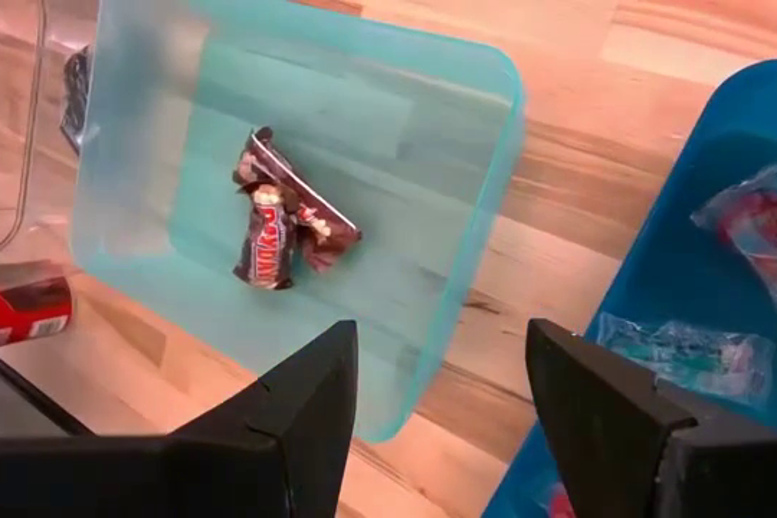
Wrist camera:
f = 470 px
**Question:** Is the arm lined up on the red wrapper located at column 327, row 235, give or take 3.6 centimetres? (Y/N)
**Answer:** N.

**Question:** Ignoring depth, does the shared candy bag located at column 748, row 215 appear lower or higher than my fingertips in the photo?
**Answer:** Higher.

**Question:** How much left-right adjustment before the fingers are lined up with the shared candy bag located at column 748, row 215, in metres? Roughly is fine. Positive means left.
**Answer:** -0.14

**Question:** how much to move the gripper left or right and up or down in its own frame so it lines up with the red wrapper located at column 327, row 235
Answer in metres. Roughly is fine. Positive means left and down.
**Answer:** 0.06, 0.03

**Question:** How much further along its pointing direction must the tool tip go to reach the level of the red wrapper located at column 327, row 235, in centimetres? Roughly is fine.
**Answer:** 17

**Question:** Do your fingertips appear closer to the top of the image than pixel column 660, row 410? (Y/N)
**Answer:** Y.

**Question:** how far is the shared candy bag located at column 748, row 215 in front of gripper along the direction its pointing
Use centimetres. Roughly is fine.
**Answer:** 10

